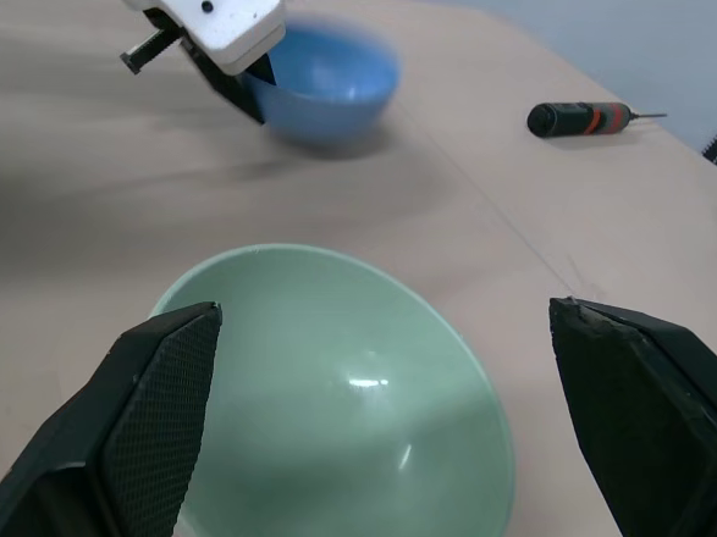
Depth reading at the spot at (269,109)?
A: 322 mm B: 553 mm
A
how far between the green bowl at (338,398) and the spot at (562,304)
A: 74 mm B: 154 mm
B
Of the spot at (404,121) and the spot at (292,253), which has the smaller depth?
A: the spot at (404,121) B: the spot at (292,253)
B
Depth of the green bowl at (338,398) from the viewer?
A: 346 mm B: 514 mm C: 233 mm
C
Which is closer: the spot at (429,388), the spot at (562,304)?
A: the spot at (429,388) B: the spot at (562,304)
B
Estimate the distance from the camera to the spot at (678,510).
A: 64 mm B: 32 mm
A
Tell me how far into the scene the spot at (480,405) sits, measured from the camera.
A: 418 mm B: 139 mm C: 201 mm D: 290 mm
C
